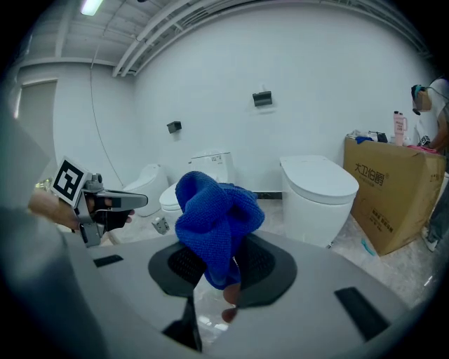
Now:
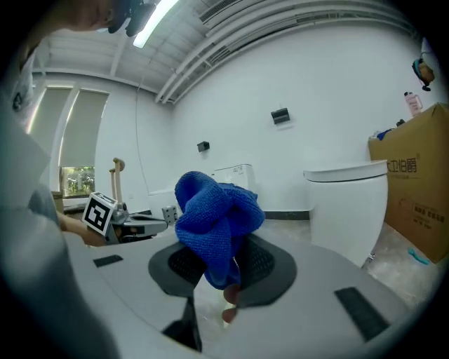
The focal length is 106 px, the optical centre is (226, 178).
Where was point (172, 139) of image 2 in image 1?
[136, 116]
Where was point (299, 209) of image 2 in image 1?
[273, 190]
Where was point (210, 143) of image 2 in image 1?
[181, 122]
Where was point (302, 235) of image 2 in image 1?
[276, 216]
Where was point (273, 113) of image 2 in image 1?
[254, 95]
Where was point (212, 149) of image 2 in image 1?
[185, 130]
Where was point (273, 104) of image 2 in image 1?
[255, 86]
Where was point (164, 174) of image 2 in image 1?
[134, 159]
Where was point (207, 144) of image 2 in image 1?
[178, 123]
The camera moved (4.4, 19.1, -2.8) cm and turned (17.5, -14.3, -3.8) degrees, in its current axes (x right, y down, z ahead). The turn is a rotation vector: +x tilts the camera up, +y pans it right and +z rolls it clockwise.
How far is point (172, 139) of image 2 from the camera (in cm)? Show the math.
In image 1: (136, 116)
Lens distortion: too large to triangulate
Depth ≈ 223.1 cm
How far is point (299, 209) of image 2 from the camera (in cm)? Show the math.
In image 1: (273, 190)
Lens distortion: too large to triangulate
Depth ≈ 90.9 cm
